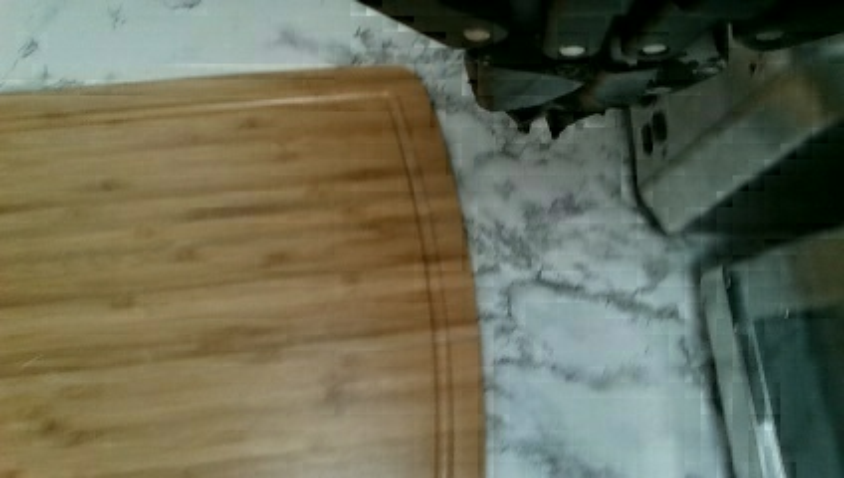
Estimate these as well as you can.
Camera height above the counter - 35.3 cm
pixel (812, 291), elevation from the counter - 11.0 cm
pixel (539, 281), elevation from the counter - 0.0 cm
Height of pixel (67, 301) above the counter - 1.7 cm
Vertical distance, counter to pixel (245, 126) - 1.9 cm
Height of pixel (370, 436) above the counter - 1.8 cm
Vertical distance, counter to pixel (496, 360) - 0.0 cm
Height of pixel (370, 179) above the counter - 1.8 cm
